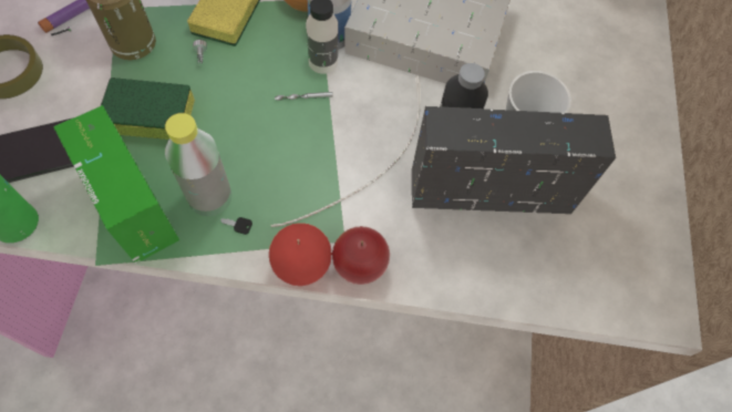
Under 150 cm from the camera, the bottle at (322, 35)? yes
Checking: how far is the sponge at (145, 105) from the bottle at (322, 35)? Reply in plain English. Best guess: 24.8 cm.
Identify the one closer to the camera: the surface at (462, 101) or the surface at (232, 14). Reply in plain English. The surface at (462, 101), it seems.
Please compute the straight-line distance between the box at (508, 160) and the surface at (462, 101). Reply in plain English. Best guess: 11.9 cm.
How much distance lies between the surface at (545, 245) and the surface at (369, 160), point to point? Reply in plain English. Approximately 25.5 cm.
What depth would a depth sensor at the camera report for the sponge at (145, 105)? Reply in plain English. 81.1 cm or so.
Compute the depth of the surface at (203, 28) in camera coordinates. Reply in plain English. 88.3 cm from the camera.
